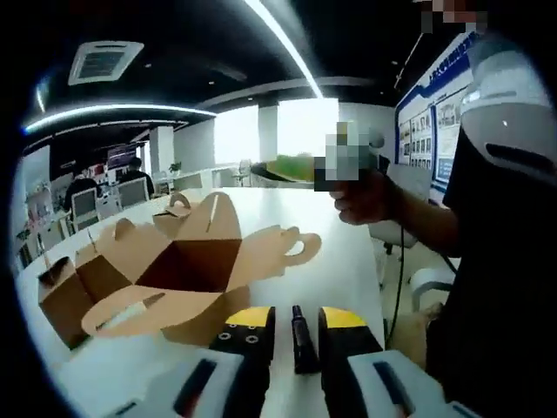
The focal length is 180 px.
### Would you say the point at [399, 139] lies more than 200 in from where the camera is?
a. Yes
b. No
b

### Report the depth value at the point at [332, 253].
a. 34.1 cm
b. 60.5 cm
a

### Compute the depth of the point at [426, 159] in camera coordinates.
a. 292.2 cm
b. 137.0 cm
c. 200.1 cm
c

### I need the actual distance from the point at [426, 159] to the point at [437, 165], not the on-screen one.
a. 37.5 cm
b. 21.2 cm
a

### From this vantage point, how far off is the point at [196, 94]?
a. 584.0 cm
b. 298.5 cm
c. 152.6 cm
b

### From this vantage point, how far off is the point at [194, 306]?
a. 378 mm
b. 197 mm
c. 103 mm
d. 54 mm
c

